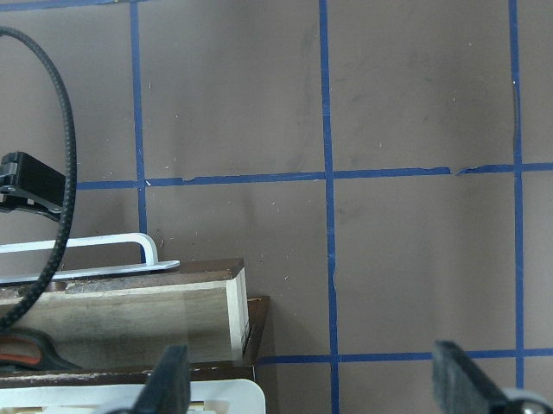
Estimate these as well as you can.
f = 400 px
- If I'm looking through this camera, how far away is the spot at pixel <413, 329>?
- roughly 0.518 m
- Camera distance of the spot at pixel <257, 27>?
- roughly 0.509 m
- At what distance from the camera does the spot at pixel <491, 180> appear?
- roughly 0.507 m
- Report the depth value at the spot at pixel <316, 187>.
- roughly 0.515 m
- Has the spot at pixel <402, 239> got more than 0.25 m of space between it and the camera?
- yes
